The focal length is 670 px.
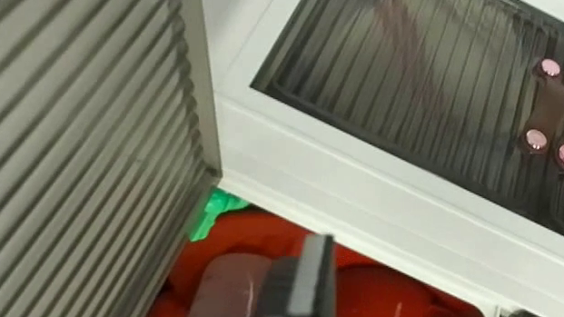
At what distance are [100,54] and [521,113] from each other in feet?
1.08

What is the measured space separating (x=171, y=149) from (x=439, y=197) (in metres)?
0.18

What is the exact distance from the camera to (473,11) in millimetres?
537

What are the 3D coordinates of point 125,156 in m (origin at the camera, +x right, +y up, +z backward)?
(-0.069, 0.000, -0.318)

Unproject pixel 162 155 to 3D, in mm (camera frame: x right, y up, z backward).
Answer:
(-59, 1, -353)

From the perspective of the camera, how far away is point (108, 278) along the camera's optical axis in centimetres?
34.7

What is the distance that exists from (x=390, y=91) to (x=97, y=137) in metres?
0.24

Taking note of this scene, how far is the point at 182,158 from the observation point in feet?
1.25

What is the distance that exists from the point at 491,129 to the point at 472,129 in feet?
0.05

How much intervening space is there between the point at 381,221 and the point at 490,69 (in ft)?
0.56

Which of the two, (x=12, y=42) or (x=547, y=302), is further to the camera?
(x=547, y=302)

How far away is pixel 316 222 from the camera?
0.41 meters

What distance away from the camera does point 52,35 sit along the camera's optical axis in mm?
237

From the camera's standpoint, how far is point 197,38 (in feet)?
1.06

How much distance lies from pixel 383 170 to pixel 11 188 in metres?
0.25

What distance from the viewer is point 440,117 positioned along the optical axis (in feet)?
1.54

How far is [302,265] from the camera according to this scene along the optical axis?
0.464 feet

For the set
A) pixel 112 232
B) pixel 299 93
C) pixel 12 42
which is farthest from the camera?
pixel 299 93

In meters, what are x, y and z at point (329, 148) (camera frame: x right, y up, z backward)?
(0.031, 0.006, -0.436)

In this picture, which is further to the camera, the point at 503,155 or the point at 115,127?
the point at 503,155

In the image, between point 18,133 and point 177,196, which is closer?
point 18,133

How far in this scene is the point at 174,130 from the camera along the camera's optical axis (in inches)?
13.97

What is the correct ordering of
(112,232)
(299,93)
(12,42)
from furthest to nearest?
(299,93) → (112,232) → (12,42)
